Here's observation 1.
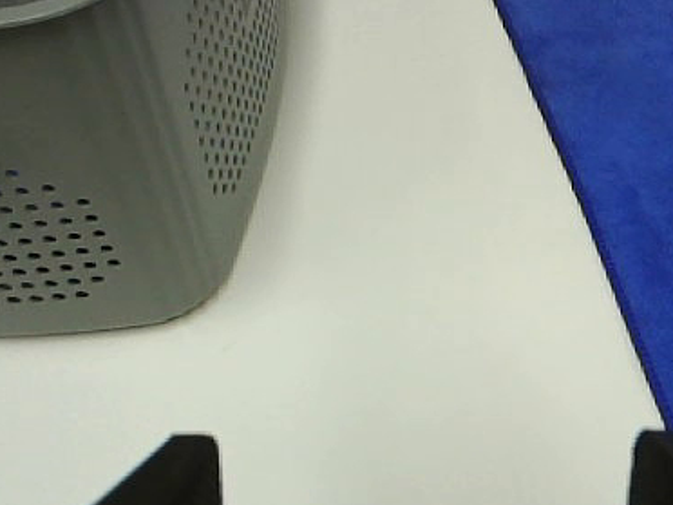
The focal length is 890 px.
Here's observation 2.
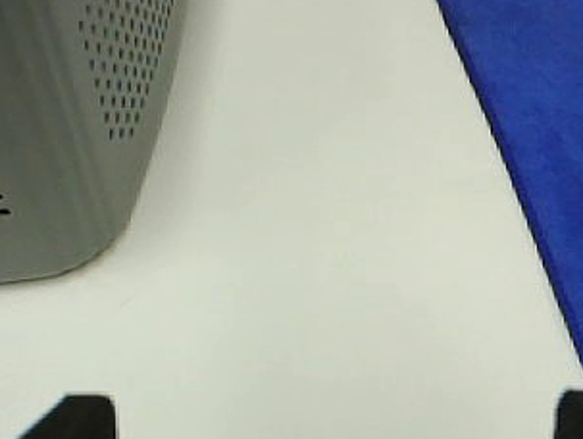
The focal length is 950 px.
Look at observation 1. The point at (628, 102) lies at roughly 53.3 cm from the camera.
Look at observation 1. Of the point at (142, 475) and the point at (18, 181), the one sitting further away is the point at (18, 181).
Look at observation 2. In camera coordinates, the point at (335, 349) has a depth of 42.5 cm.
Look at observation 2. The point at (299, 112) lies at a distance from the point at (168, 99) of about 7.5 cm.
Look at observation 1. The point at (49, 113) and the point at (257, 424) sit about 16.6 cm from each other.
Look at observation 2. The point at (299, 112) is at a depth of 52.2 cm.
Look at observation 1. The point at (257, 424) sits 42.2 cm from the camera.
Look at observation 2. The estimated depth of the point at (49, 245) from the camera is 44.0 cm.
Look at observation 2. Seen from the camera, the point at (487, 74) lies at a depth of 52.7 cm.
